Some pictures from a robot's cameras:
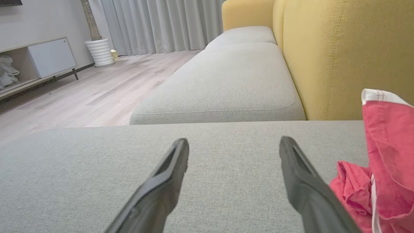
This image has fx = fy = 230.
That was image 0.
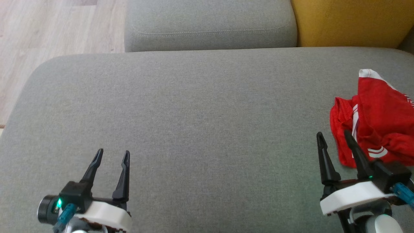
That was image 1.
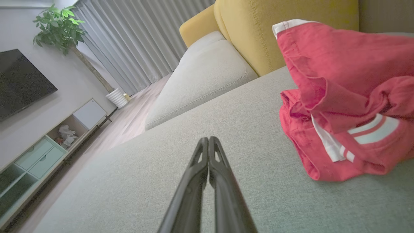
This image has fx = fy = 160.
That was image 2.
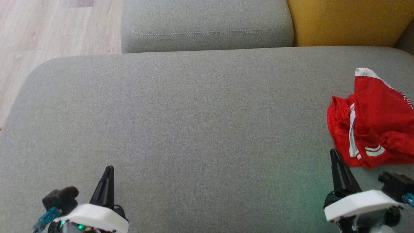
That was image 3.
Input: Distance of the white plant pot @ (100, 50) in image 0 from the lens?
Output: 3.429 m
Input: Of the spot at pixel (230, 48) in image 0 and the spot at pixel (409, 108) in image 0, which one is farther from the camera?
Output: the spot at pixel (230, 48) in image 0
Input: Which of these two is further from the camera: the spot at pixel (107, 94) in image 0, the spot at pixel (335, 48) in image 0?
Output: the spot at pixel (107, 94) in image 0
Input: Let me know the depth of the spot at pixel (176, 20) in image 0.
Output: 3.789 m
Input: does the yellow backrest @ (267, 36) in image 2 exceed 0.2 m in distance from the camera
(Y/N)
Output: Y
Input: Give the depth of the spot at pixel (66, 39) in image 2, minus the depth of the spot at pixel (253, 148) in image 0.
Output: 2.333 m
